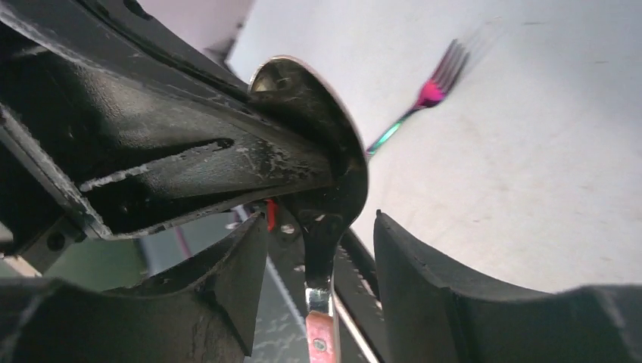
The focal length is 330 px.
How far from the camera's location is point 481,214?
286 millimetres

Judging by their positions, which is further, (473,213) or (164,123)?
(473,213)

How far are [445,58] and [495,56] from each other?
0.146 feet

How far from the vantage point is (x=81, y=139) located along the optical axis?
0.347 ft

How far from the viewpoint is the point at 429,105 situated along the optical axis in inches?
12.48

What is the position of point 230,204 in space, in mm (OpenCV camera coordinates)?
(-34, 8, 118)

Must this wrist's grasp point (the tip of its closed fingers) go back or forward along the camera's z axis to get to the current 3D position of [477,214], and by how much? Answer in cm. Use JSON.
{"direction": "forward", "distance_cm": 13.8}

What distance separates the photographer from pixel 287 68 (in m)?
0.096

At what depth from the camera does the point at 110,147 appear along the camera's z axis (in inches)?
4.28

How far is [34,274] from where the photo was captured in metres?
0.104

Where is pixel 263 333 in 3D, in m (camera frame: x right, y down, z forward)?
(-0.092, 0.230, 0.490)

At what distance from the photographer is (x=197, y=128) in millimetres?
102

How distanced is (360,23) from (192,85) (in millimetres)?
323

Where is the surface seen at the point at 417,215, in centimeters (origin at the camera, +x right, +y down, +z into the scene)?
(9.4, 3.4, 32.7)

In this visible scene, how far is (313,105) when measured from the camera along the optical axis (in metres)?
0.101

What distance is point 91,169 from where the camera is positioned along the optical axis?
10.8cm

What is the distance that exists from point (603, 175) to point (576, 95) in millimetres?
62

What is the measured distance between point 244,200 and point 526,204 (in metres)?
0.241

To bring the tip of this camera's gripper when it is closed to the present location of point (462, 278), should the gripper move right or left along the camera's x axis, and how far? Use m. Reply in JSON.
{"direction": "right", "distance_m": 0.034}

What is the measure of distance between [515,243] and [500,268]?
0.083 ft

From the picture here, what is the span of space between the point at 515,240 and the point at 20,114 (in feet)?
1.012

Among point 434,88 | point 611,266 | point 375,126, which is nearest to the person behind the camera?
point 611,266

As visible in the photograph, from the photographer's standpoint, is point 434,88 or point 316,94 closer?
point 316,94

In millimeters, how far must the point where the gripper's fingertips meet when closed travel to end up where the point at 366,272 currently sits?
241

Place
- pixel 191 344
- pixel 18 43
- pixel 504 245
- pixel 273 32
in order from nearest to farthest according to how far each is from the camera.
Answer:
pixel 191 344 → pixel 18 43 → pixel 504 245 → pixel 273 32

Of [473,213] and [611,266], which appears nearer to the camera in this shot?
[611,266]

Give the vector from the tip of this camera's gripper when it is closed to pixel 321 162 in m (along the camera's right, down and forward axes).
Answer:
(0.001, -0.023, -0.042)
